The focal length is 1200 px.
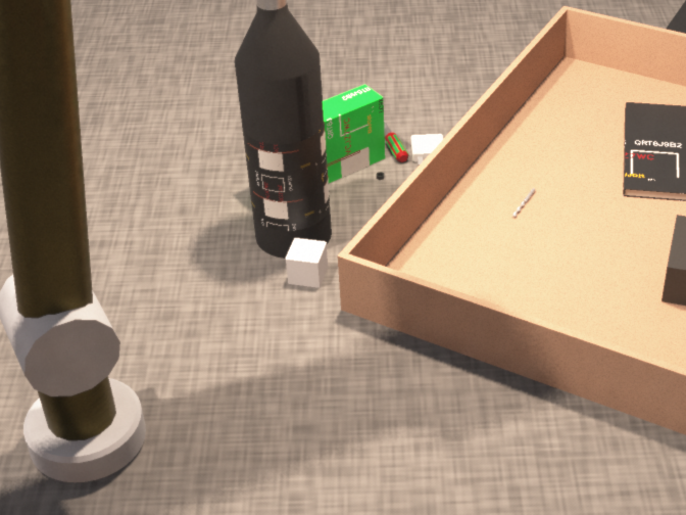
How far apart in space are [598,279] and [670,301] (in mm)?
81

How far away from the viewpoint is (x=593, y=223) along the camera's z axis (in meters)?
1.38

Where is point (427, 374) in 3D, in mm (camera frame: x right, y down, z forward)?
(85, 117, 1207)

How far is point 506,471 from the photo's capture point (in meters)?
1.10

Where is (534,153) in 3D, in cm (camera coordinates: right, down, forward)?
(23.8, -12.9, 148.8)

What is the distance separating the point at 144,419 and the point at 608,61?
0.83 meters

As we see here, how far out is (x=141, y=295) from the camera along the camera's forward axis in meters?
1.32

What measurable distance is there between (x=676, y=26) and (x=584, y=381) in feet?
2.44

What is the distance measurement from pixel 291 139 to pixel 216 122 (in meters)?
0.35

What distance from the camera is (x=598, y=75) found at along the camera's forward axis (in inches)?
63.89

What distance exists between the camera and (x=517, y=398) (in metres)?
1.18

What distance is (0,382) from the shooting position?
1.23 metres

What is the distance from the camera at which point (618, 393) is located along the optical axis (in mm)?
1143

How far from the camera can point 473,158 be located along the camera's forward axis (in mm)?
1476

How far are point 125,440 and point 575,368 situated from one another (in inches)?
16.96

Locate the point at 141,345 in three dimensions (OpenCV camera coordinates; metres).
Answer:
(-0.210, 0.092, 1.260)

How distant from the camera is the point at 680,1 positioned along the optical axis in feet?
5.83

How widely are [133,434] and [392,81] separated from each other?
70.6 cm
